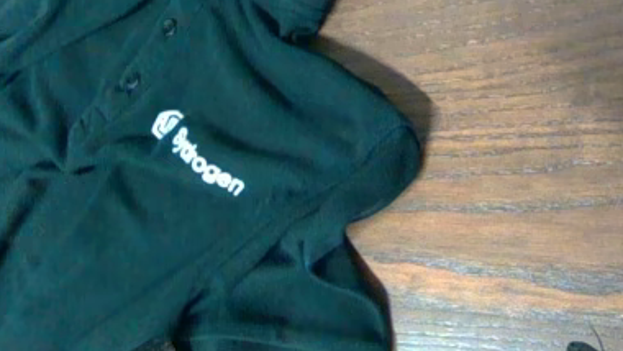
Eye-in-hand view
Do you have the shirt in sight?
Yes.
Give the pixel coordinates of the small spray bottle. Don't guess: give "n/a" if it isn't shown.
n/a
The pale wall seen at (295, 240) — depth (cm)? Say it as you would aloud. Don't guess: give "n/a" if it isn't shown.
n/a
